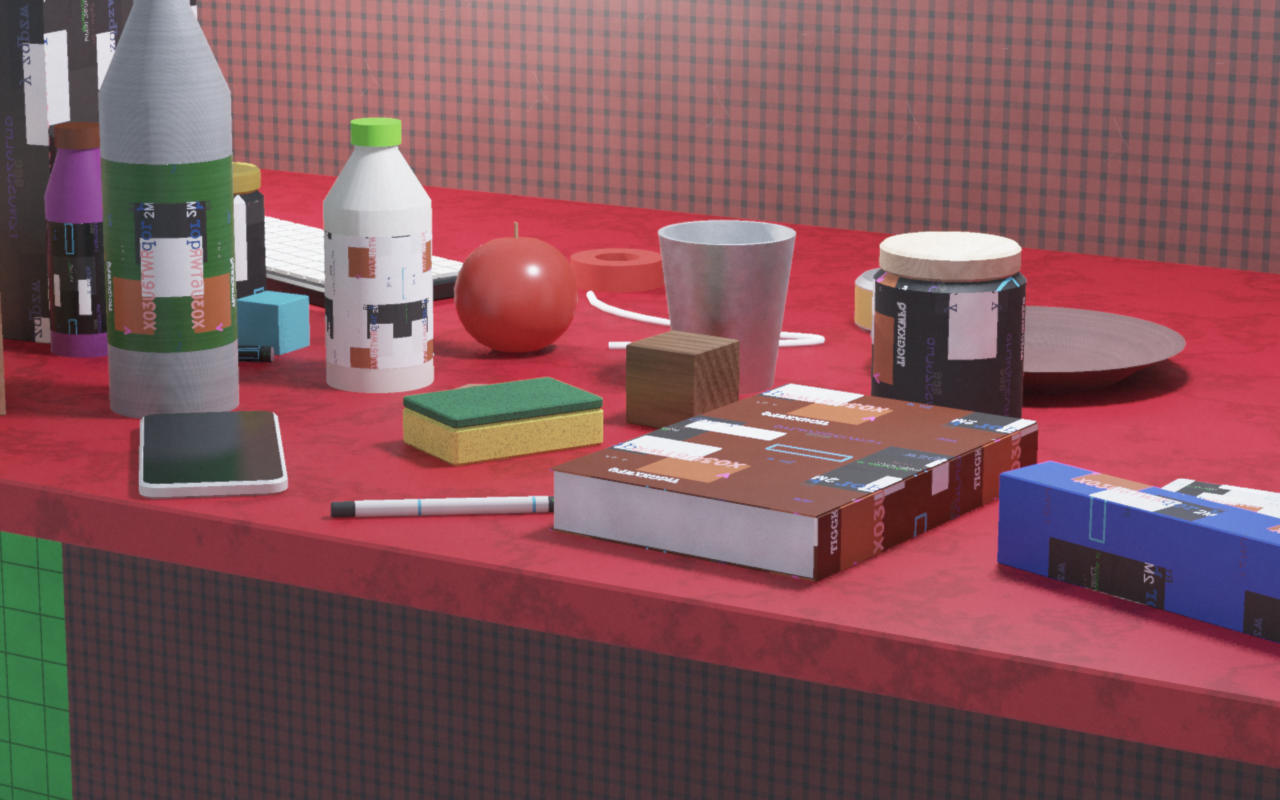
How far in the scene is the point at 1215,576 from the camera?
4.566 ft

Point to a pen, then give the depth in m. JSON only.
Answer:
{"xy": [442, 506], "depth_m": 1.571}

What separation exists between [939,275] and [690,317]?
183 millimetres

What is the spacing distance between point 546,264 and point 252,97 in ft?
2.648

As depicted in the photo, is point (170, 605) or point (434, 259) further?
point (170, 605)

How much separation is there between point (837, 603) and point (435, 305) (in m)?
0.725

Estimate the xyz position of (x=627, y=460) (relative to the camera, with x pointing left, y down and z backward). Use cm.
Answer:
(0.6, 3.1, -155.6)

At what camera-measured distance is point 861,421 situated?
1.638 meters

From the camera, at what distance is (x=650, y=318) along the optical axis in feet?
6.680

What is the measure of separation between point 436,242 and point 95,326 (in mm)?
446

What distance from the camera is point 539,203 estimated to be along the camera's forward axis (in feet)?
8.199

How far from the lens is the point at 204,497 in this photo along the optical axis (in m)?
1.607

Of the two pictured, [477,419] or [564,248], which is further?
[564,248]

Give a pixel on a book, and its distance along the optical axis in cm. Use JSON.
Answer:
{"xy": [792, 479], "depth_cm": 152.0}

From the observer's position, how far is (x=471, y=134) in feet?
8.363

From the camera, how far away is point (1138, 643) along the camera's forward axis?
137.1cm

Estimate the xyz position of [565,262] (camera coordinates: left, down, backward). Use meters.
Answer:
(0.047, -0.087, -1.938)

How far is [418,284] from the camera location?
6.032 feet

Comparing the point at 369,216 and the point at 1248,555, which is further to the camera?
the point at 369,216
